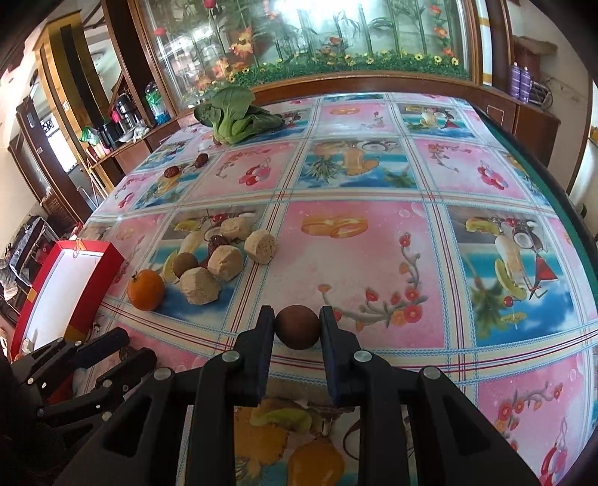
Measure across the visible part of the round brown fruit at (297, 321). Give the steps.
True size ≈ 2.4 cm
Edges: (297, 304), (297, 350)
Size in the image = 350 - 304 = 46 px
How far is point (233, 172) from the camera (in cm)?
29.0
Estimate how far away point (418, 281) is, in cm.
13.7
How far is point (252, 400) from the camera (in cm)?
6.0
